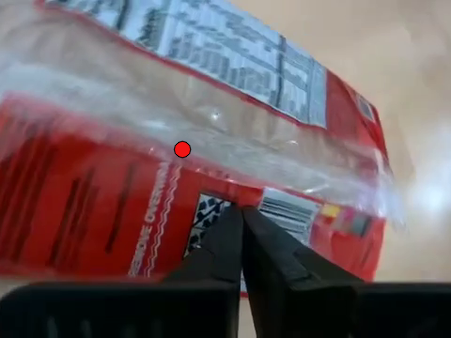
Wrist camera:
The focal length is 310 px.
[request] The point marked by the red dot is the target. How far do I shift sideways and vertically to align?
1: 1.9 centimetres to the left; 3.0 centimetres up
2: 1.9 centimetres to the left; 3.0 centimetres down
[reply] 1
